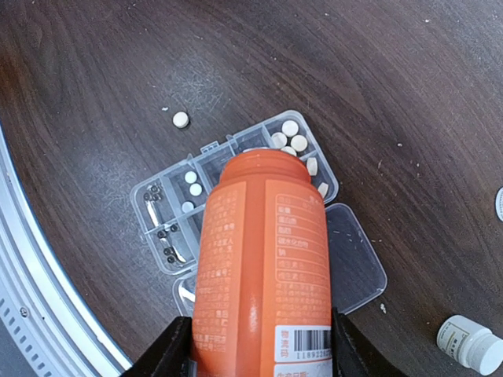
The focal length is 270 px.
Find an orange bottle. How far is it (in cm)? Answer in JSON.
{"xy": [261, 322], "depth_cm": 6.8}
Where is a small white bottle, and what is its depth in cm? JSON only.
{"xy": [461, 333], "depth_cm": 13.8}
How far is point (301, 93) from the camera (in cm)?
18.9
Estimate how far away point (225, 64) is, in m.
0.193
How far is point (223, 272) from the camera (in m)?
0.079
